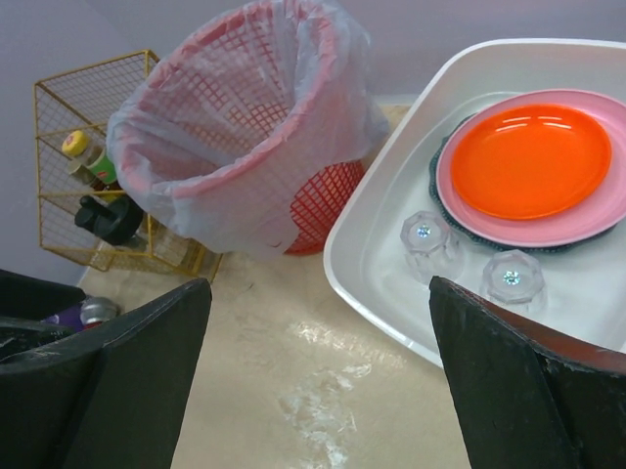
**Advance the TCP 13 inches along its approach direction: would it remain short of the pink plate seen at (601, 210)? Answer yes or no.**
No.

**Say whether the arm needs to shift left or right to align with the orange plate seen at (531, 161). Reply in plain English.**
With the gripper as reference, the orange plate seen at (531, 161) sits to the right.

**Teleop check — nudging the hand 20 inches forward, would it still be short of the orange plate seen at (531, 161)? Answer yes or no.**
No.

**sideways offset the plastic bag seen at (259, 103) vs gripper
Roughly is fine. Reply in plain English.**
The left/right displacement of the plastic bag relative to the tool tip is 3 inches left.

**lateral offset of the pink plate seen at (601, 210) from the gripper fingers? Roughly is fine. Reply in plain English.**
Compared with the fingertips, the pink plate seen at (601, 210) sits off to the side by 10 inches right.

**How far back from the lens is the plastic bag? Roughly is fine. Reply in plain English.**
Measured from the camera, the plastic bag is 20 inches away.

